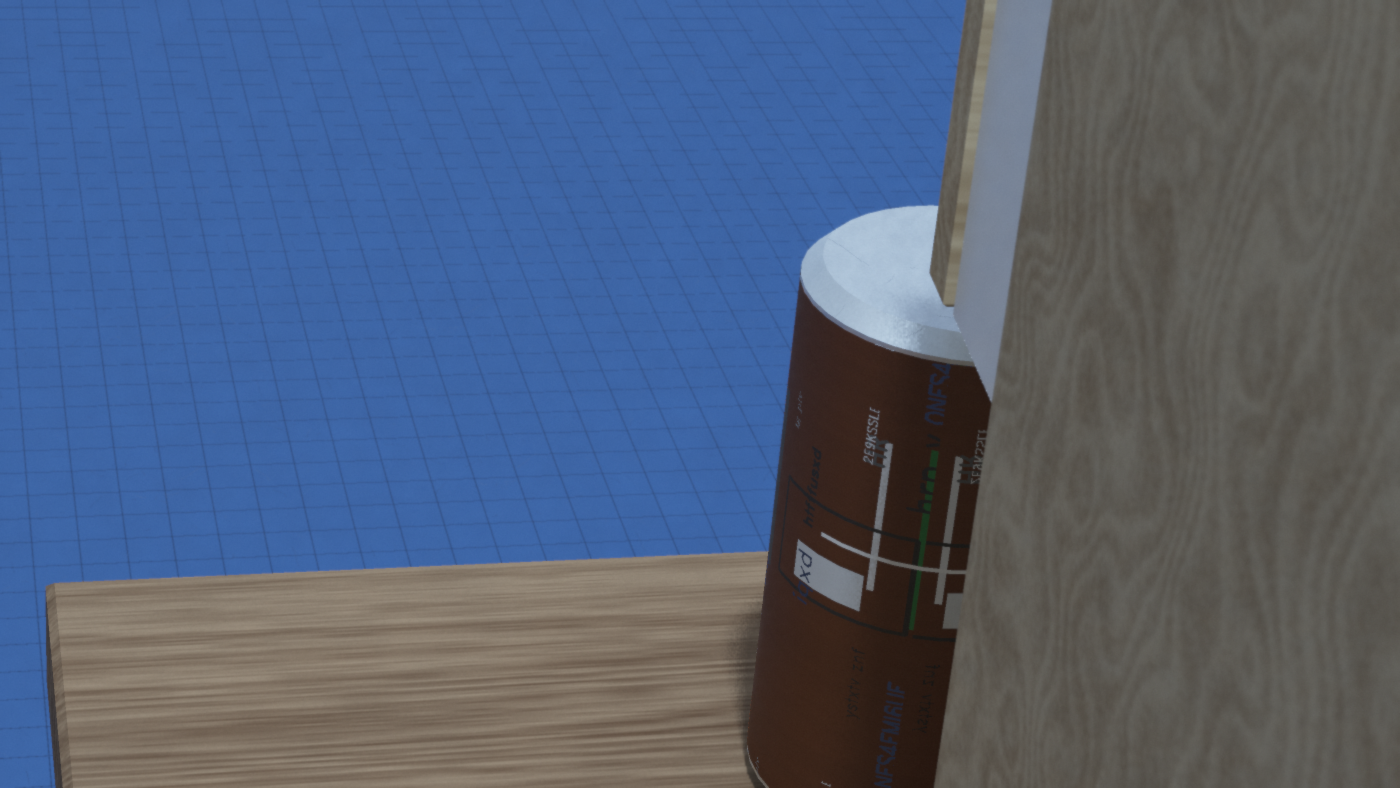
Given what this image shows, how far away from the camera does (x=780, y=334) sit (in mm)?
2629

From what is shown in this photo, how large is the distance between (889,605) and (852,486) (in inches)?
1.03

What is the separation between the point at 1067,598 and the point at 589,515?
1941mm

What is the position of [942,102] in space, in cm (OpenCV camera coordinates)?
(24.1, -29.0, 310.9)

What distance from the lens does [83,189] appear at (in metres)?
2.758

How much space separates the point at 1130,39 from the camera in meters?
0.378

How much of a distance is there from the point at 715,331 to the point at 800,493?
6.549 ft

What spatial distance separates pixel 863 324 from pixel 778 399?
1.925 meters

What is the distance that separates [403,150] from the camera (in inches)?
113.87

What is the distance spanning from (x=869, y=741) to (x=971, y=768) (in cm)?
18.8

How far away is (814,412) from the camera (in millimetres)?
618

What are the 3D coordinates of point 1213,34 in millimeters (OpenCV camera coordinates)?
(57, -40, 347)

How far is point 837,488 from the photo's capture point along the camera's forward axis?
0.618 metres

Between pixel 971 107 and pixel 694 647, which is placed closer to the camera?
pixel 971 107

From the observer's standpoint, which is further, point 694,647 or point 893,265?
point 694,647

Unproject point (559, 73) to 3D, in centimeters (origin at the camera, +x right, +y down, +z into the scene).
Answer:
(-13.9, -31.7, 308.8)

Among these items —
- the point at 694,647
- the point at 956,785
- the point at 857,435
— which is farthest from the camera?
the point at 694,647

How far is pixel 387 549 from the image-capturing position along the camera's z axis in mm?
2269

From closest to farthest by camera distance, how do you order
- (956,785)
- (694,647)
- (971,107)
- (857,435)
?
(956,785) < (971,107) < (857,435) < (694,647)

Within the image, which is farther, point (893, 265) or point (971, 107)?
point (893, 265)

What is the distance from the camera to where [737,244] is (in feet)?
9.110

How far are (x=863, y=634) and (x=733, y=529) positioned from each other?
1.712 m

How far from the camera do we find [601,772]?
66.9 centimetres
